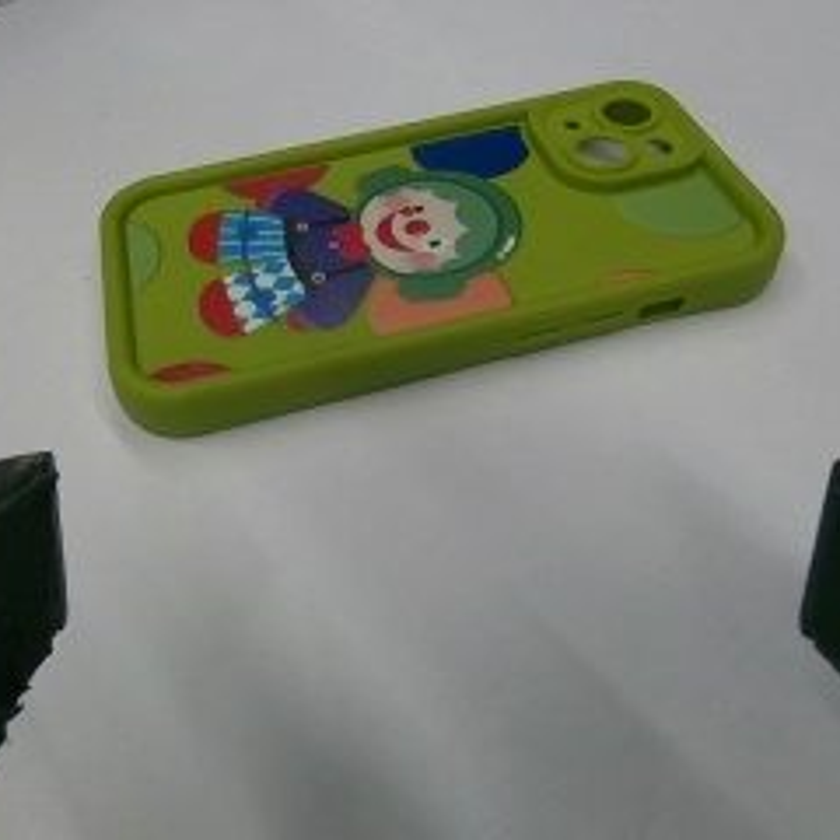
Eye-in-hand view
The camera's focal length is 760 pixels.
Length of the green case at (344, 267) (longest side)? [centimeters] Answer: ~15 cm
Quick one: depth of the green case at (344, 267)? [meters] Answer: ~0.17 m
